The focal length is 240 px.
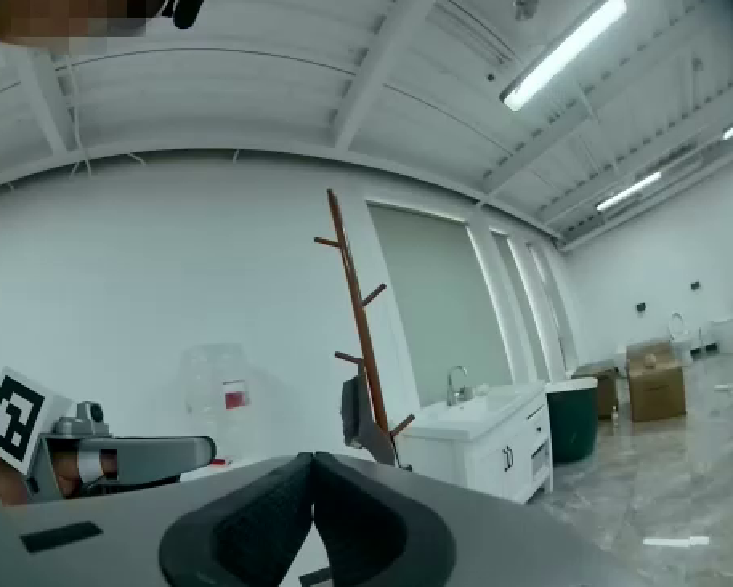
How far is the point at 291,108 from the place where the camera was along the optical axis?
4.830 feet

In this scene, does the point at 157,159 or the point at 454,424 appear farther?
the point at 157,159

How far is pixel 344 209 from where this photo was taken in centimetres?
176.9

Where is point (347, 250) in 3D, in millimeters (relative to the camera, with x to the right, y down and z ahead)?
(-59, -136, 780)

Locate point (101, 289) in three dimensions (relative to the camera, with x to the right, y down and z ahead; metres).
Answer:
(-1.271, -0.079, 0.764)

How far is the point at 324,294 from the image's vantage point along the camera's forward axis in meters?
1.400

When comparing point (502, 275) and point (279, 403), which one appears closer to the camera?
point (279, 403)

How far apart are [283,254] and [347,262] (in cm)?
74.2

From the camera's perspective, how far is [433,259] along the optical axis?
232.3cm

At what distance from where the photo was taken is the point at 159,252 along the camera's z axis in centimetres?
99.2

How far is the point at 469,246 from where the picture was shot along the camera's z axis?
9.133 feet

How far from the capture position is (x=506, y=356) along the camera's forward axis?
2.420 m

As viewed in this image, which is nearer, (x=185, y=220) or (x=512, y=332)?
(x=185, y=220)

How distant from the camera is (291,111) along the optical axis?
1.499 metres

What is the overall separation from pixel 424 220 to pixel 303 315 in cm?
176.0

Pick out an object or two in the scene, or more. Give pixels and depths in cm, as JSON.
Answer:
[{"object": "stand", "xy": [364, 337], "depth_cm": 69.1}]

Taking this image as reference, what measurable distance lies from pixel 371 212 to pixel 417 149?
764mm

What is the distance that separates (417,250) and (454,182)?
0.884 m
